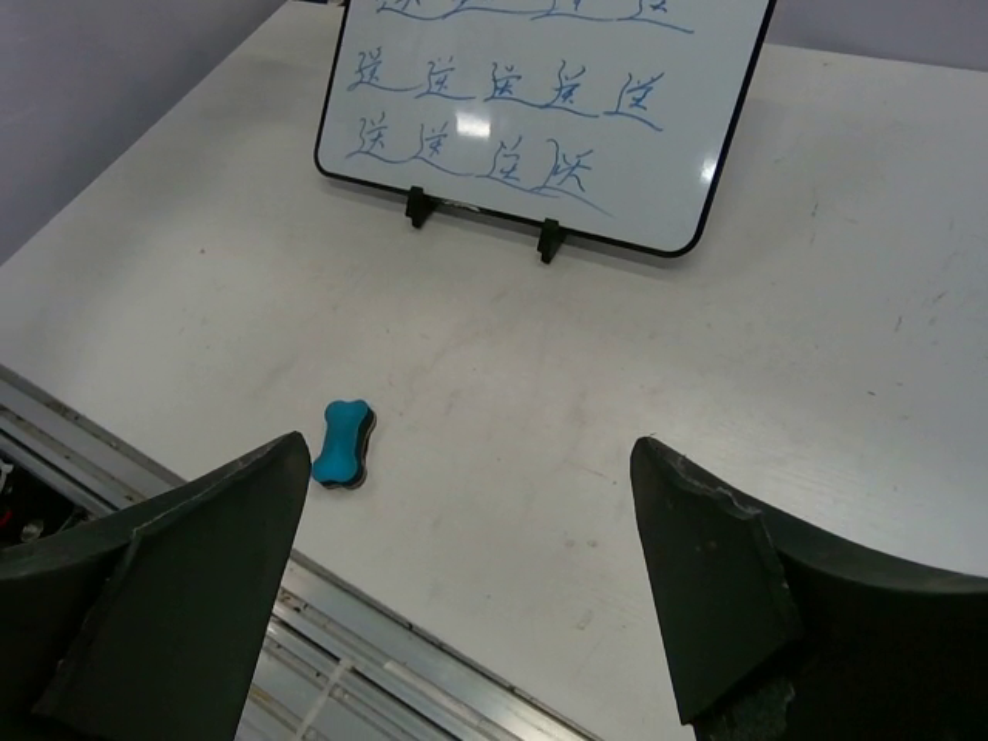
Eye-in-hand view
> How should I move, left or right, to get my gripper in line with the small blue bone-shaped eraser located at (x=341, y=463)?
left
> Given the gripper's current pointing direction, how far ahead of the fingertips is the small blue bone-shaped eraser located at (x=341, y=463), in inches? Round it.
7 in
